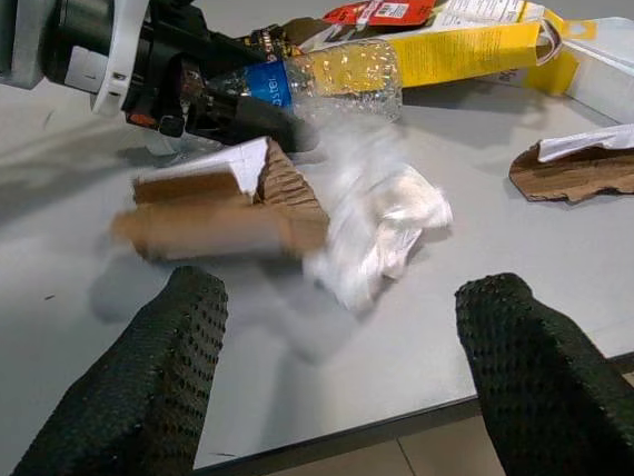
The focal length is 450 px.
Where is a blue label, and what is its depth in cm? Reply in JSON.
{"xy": [267, 83], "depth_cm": 24.1}
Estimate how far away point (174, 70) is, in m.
0.214
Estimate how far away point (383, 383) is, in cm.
16.4
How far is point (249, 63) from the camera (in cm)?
24.6
